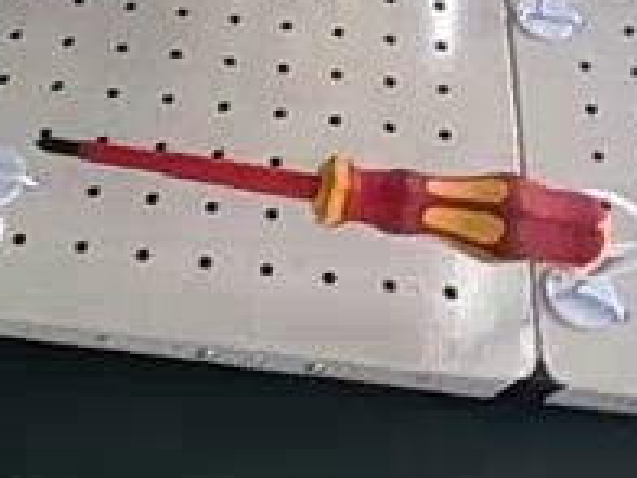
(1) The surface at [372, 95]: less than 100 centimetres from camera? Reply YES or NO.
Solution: YES
